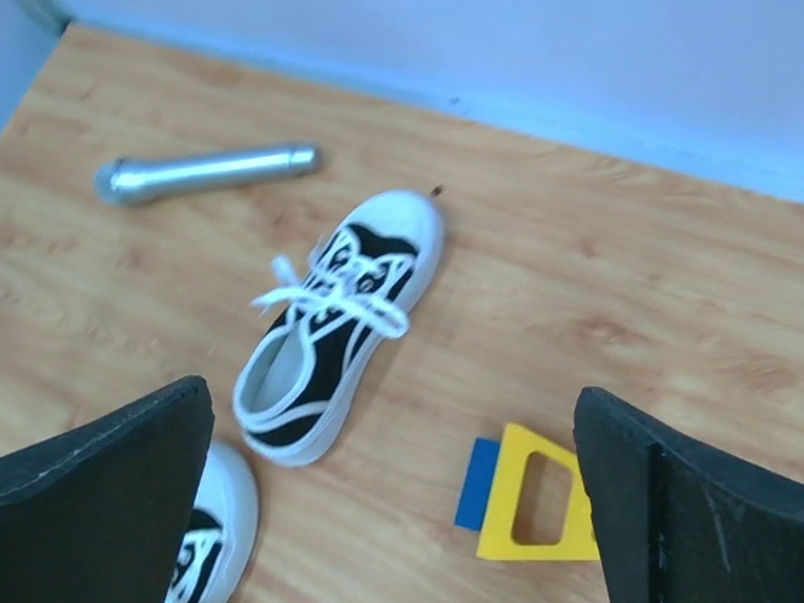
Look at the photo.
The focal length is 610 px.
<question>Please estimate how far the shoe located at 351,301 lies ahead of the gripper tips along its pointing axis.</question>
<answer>Approximately 22.6 centimetres.</answer>
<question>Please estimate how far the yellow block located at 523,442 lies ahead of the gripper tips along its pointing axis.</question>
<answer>Approximately 13.2 centimetres.</answer>
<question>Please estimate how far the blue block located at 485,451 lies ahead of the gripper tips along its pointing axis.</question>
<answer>Approximately 12.9 centimetres.</answer>
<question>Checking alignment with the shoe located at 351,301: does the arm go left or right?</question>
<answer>From what I can see, left.</answer>
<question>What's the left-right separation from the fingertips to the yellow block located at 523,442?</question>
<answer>8.4 centimetres right, more or less.</answer>
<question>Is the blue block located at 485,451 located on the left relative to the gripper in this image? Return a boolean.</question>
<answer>False</answer>
